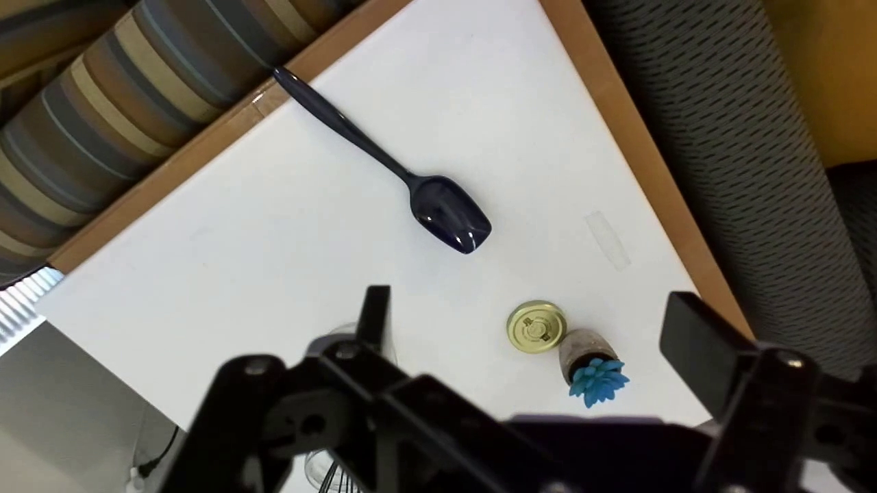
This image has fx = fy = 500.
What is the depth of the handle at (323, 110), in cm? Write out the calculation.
Real size ≈ 15.6 cm
Edge pixels: (274, 69), (408, 181)
Apparent size = √((408 - 274)² + (181 - 69)²) = 175 px
Distance from the camera = focal length · real size / apparent size = 500 · 15.6 / 175 = 44.6 cm
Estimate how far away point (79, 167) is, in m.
0.534
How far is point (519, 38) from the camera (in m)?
0.443
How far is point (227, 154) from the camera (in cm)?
48.6
